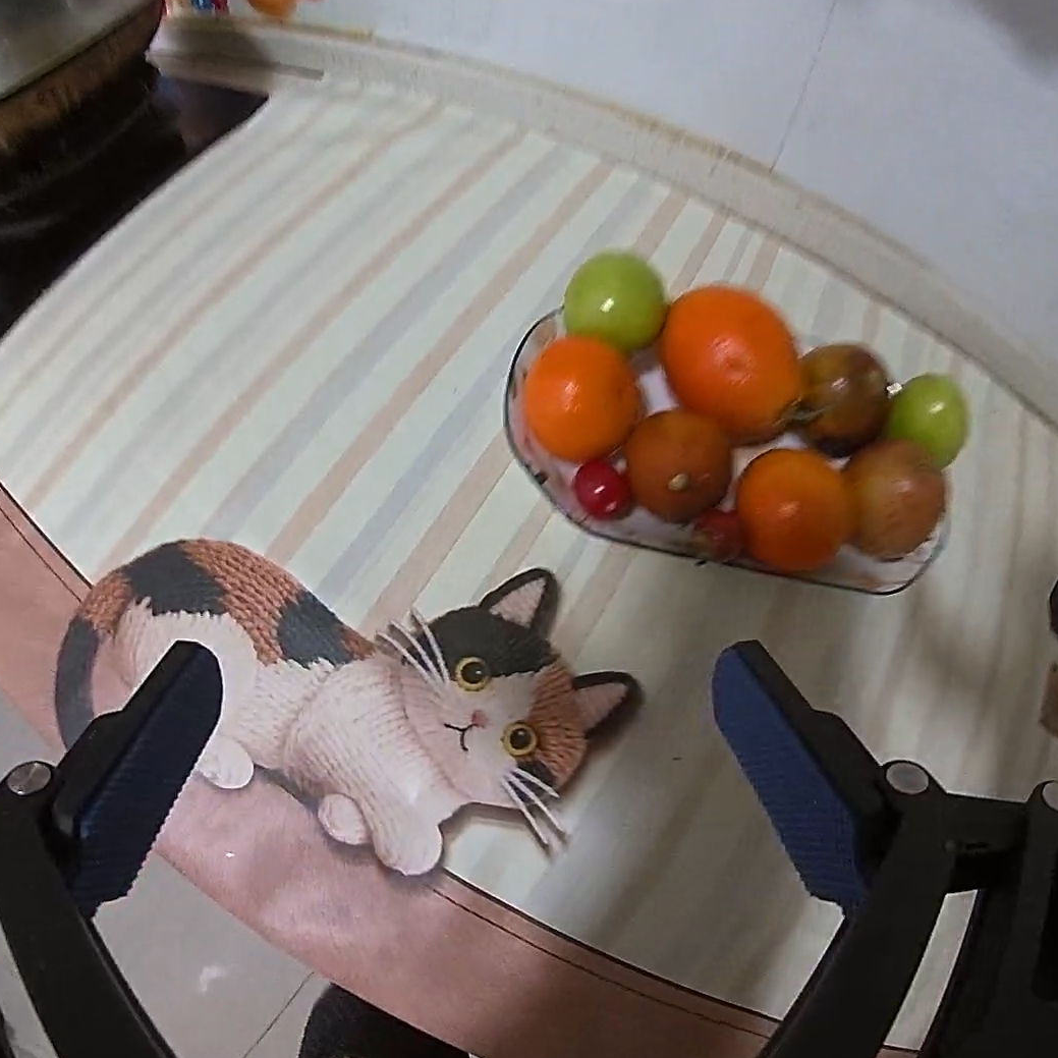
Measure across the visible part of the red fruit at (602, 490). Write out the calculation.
Physical span ≈ 2.9 cm
Edge pixels: (588, 461), (616, 517)
Span in pixels = √((616 - 588)² + (517 - 461)²) = 63 px
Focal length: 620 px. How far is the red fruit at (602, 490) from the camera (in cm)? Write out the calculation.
Distance = focal length × physical span / span in pixels = 620 × 2.9 / 63 = 28.5 cm
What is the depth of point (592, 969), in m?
0.218
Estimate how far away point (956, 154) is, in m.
0.280
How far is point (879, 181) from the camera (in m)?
0.340
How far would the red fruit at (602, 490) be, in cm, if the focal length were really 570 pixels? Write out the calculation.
Distance = focal length × physical span / span in pixels = 570 × 2.9 / 63 = 26.2 cm
